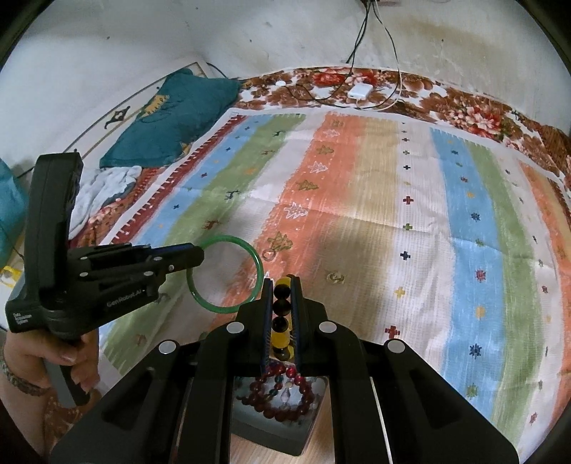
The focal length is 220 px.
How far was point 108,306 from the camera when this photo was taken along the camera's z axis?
89 millimetres

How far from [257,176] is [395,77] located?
73.4 cm

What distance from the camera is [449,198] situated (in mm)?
327

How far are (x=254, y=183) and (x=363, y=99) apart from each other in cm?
53.2

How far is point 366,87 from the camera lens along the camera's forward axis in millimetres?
664

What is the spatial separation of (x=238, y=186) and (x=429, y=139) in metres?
0.507

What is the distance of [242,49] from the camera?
0.809m

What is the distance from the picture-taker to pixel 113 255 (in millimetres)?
150

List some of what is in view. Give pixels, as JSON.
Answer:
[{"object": "yellow-and-black bead bracelet", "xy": [280, 311]}, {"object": "bangle", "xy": [228, 305]}, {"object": "dark red bead bracelet", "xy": [282, 393]}, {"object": "dark tray", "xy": [307, 434]}]

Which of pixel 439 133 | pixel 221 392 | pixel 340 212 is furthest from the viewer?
pixel 439 133

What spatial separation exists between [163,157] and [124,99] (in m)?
0.475

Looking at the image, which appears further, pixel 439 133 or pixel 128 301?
pixel 439 133

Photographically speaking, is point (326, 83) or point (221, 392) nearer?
point (221, 392)

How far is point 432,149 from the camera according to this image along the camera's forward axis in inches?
16.74

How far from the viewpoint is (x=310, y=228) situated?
351 mm

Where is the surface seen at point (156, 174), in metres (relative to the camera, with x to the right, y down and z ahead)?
(-0.392, -0.182, 0.575)

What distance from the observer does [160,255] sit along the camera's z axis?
0.158 m

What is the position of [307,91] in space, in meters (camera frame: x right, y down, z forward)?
(0.090, -0.561, 0.728)
